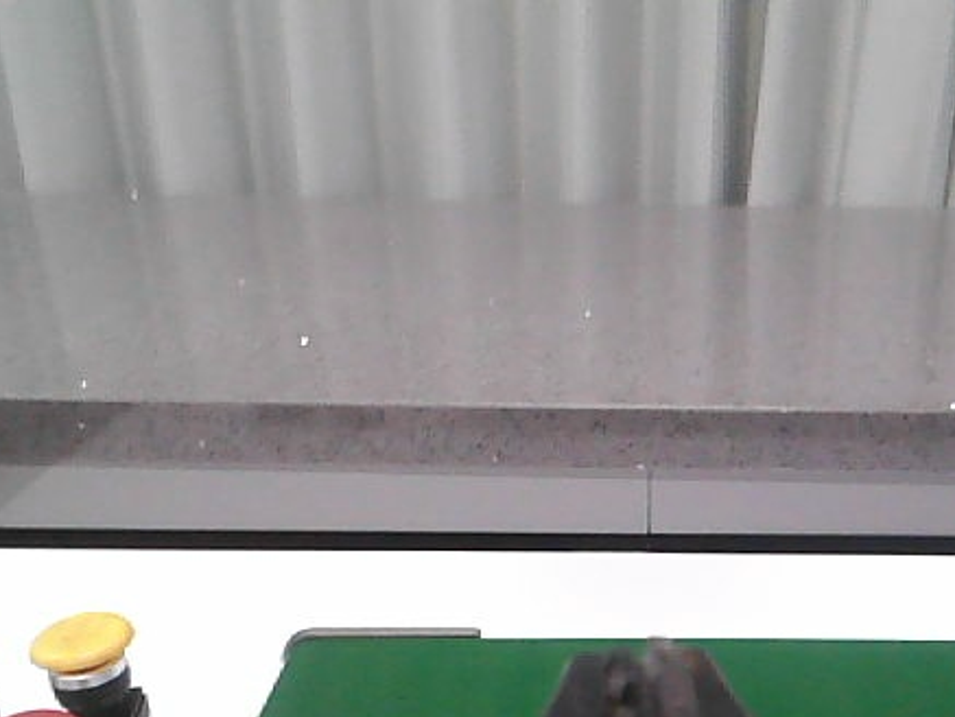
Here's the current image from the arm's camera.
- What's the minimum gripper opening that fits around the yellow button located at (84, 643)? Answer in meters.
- To fit around the yellow button located at (84, 643), the fingers should spread 0.036 m.
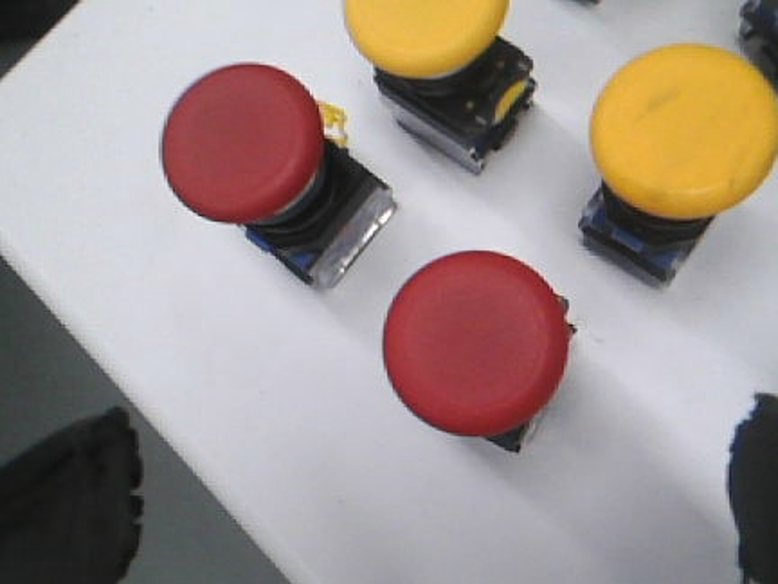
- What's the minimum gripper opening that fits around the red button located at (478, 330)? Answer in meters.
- To fit around the red button located at (478, 330), the fingers should spread 0.038 m.
